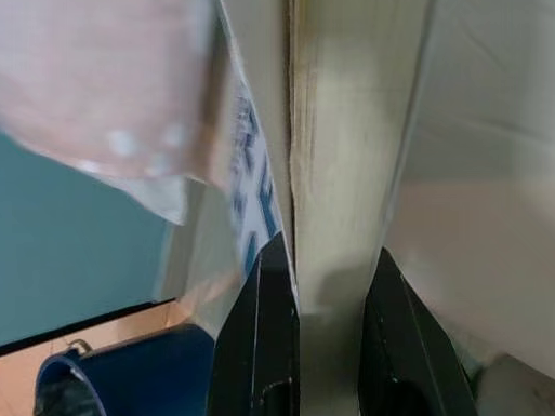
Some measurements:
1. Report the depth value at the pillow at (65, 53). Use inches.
9.3 in
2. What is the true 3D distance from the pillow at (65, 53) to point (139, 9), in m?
0.047 m
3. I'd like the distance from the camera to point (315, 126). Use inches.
2.5 in
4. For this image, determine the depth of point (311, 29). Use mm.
59 mm
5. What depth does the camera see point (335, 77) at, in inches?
2.4 in
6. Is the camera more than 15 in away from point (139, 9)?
no
